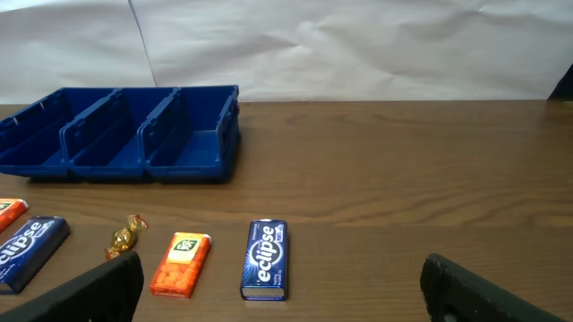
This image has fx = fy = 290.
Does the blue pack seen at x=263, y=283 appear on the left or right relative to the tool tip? Left.
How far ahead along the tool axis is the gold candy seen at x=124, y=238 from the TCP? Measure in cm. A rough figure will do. 16 cm.
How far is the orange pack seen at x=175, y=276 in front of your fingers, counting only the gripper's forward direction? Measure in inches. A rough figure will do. 4 in.
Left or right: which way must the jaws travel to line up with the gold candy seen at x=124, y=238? Left.
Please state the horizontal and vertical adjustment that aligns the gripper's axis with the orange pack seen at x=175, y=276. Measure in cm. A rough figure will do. Left by 10 cm, then down by 14 cm.
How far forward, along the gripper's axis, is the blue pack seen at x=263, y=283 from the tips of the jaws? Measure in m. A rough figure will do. 0.10 m.
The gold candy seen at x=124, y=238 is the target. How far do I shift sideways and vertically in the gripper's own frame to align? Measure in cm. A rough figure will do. Left by 17 cm, then down by 14 cm.
